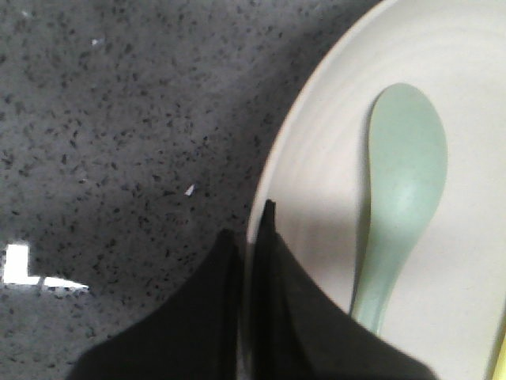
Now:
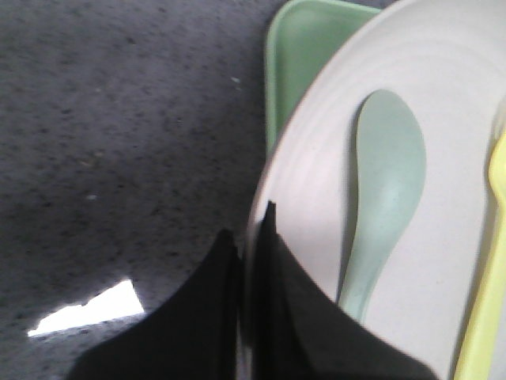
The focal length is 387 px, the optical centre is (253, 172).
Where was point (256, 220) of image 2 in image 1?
moved
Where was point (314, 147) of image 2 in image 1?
moved
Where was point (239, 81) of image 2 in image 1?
out of view
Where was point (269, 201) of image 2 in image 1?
moved
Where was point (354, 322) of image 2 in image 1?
on the gripper
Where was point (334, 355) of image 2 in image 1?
on the gripper
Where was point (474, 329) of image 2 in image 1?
out of view
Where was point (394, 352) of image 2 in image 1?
on the gripper
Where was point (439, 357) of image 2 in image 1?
out of view
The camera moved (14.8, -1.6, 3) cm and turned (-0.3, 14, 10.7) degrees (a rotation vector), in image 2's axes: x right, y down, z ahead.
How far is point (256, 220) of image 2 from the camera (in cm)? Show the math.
In image 1: it moved, so can't triangulate
Depth: about 12.0 cm
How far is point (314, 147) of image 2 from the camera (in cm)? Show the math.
In image 1: it moved, so can't triangulate
Depth: about 14.8 cm
